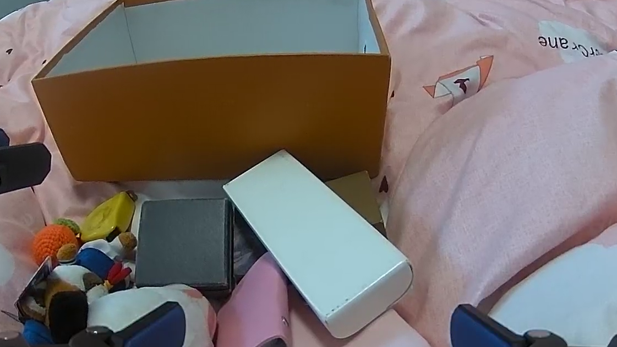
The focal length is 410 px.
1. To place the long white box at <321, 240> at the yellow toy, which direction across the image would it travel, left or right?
left
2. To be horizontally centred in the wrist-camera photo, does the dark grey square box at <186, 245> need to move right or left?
right
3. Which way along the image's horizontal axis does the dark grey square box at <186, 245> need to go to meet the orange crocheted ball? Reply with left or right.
left
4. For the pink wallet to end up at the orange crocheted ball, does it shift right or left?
left
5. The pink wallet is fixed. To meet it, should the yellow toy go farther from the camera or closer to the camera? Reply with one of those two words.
closer
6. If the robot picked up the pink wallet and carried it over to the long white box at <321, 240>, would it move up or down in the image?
up
